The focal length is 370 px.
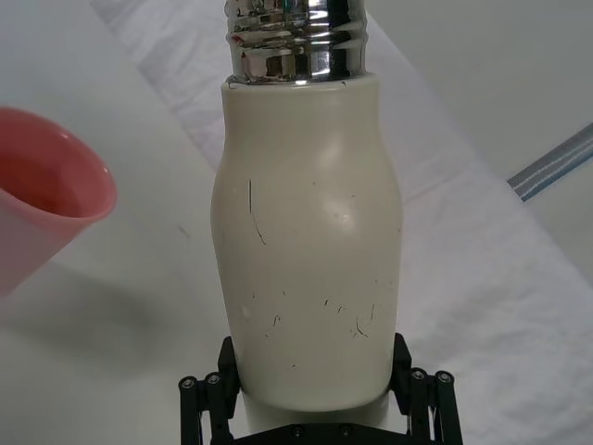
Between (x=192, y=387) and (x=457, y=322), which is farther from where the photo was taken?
(x=457, y=322)

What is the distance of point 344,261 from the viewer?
0.358 feet

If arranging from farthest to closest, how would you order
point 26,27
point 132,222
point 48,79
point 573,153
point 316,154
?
1. point 573,153
2. point 26,27
3. point 48,79
4. point 132,222
5. point 316,154

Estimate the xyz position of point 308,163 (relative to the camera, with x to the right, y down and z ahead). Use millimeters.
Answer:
(2, -18, 102)

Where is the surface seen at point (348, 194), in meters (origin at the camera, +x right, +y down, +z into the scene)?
(0.014, -0.010, 0.105)

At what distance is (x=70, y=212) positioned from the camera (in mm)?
193

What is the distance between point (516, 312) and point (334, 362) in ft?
1.61

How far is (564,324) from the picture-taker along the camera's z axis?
1.636ft

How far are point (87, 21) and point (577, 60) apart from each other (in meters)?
0.77

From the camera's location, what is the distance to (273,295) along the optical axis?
0.12m

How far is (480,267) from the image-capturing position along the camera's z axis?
514 mm

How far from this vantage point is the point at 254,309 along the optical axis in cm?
12.1

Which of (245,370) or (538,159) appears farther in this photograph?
(538,159)

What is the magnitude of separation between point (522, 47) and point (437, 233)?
14.82 inches

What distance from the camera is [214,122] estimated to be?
1.908ft

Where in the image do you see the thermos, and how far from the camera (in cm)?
(308, 260), 10.8 cm

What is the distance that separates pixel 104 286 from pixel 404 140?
41.7 cm

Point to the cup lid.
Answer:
[42,205]

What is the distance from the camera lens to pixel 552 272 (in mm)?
492
